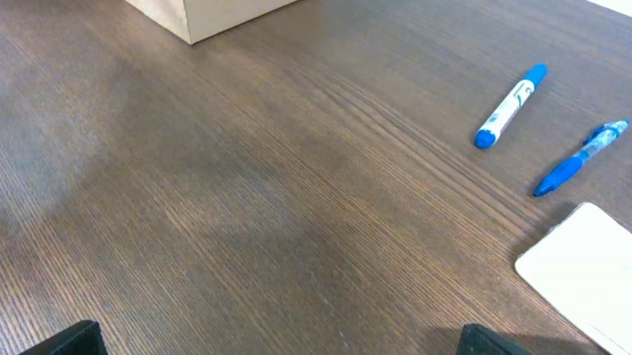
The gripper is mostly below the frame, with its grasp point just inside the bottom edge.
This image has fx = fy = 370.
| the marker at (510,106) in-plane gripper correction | 19 cm to the right, then 2 cm up |
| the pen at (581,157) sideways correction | 23 cm to the right |
